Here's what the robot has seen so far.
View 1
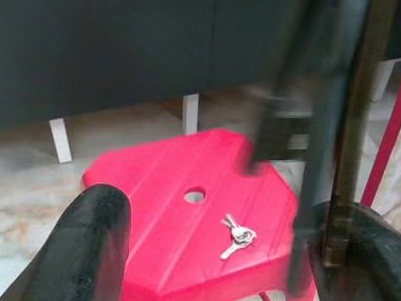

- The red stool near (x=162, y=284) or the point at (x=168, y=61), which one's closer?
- the red stool near (x=162, y=284)
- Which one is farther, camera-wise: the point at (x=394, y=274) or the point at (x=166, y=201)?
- the point at (x=166, y=201)
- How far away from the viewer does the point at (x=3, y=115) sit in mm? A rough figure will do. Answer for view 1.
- 982 mm
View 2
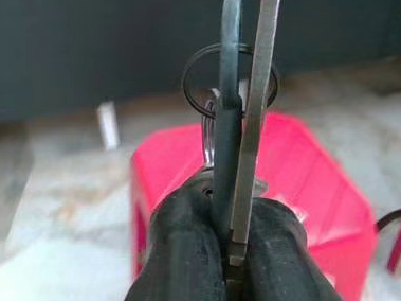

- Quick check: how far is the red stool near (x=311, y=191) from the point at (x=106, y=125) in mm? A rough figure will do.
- 787 mm
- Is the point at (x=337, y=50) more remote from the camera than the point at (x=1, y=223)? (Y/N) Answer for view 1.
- N
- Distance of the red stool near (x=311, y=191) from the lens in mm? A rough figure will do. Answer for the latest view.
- 538 mm
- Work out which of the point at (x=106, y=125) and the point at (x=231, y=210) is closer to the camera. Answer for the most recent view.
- the point at (x=231, y=210)
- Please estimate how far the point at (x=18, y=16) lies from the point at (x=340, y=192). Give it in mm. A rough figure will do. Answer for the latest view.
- 722 mm
